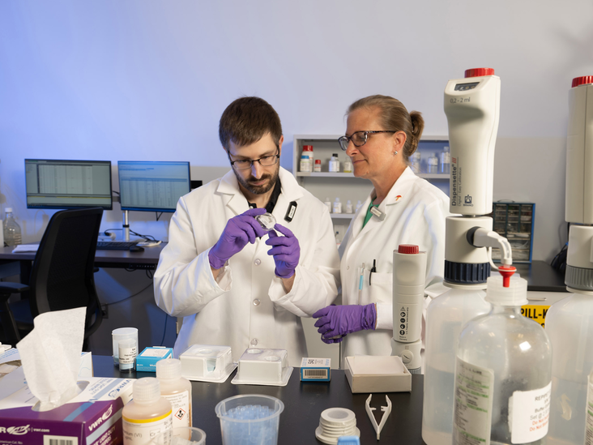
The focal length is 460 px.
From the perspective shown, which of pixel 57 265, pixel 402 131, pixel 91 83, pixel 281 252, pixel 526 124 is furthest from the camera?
pixel 91 83

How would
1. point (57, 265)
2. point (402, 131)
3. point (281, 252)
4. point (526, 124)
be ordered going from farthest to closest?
point (526, 124)
point (57, 265)
point (402, 131)
point (281, 252)

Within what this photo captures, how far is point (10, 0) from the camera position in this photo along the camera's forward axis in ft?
12.4

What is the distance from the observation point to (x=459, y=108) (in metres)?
0.64

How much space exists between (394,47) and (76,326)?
10.2 ft

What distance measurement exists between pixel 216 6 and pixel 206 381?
3.15 m

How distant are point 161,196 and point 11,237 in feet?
4.33

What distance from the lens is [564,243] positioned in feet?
10.1

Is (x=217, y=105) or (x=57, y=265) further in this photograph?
(x=217, y=105)

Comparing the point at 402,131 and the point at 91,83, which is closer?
the point at 402,131

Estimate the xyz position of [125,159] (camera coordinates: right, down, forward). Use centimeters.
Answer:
(-134, -50, 369)

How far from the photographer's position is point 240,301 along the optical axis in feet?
5.44

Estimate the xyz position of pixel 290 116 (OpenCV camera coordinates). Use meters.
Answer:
(-0.04, -0.80, 3.45)

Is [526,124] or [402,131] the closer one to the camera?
[402,131]

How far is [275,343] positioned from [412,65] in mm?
2435

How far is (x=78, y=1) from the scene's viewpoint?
3650 millimetres

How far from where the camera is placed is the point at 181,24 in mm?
3524

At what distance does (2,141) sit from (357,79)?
9.57 feet

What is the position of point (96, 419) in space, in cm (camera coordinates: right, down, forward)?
(-28, 28, 67)

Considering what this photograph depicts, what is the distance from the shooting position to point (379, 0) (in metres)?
3.26

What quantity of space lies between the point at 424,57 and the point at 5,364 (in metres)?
3.13

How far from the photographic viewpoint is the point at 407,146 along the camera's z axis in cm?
178

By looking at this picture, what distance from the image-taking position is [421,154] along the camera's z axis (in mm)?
3255
